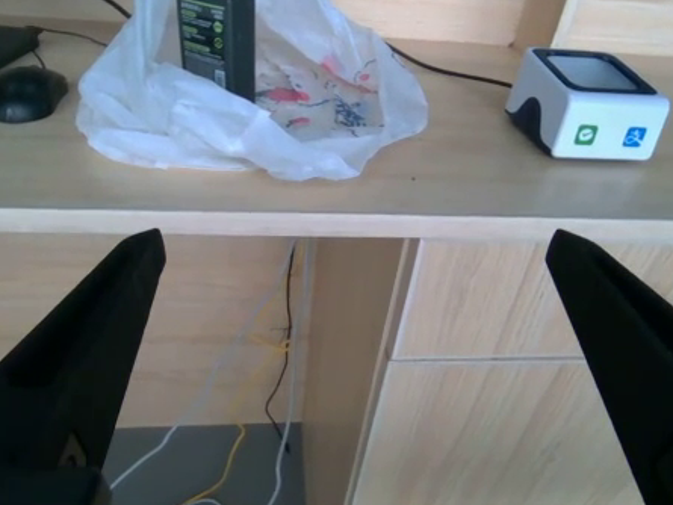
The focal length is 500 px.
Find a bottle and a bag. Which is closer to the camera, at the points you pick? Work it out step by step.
Bottle: pixel (218, 8), depth ≈ 40.6 cm
Bag: pixel (342, 103), depth ≈ 49.3 cm
Comparison: 40.6 < 49.3
Closer to the camera: bottle
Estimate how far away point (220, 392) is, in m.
1.168
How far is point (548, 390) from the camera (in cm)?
49.1
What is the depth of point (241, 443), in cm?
119.4
